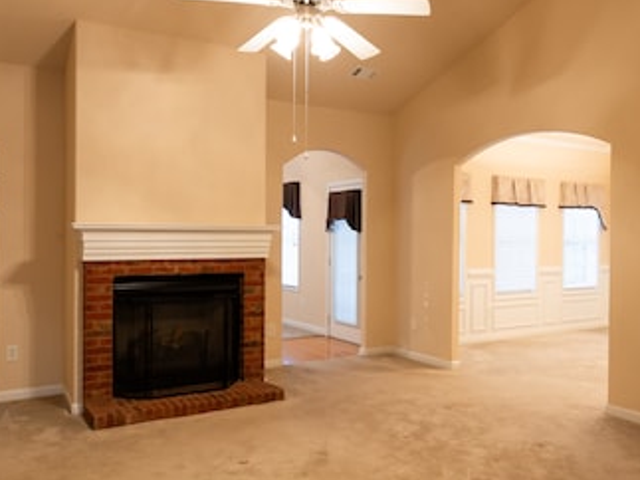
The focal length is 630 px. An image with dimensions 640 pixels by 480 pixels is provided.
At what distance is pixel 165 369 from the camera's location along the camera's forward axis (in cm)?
507

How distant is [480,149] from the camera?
229 inches

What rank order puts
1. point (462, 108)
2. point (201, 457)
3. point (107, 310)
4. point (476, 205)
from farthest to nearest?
point (476, 205) → point (462, 108) → point (107, 310) → point (201, 457)

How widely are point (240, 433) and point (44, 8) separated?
10.5 feet

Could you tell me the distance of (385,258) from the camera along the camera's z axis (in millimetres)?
6963

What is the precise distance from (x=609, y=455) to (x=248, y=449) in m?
2.24

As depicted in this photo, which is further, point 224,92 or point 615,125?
point 224,92

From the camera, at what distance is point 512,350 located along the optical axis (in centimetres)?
731

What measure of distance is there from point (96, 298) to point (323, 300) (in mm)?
4215

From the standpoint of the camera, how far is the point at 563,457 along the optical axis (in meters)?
3.69

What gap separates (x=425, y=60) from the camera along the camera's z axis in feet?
19.4

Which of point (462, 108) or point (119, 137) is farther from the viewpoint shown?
point (462, 108)

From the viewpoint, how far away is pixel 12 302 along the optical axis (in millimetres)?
5277

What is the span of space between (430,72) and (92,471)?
4540mm

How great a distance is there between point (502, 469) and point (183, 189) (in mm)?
3157

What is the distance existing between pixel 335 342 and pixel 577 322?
364cm

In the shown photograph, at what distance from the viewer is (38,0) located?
14.7 ft

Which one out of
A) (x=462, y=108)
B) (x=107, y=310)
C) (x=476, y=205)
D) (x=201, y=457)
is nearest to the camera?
(x=201, y=457)

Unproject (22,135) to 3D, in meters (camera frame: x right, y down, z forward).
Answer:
(-2.37, -0.83, 5.34)

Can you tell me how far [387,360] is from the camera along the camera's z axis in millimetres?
6641

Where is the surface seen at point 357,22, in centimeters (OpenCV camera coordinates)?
(32, -174, 514)

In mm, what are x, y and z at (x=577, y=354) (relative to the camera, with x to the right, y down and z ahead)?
(2989, 1322, 7030)

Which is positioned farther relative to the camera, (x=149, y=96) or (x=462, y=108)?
(x=462, y=108)
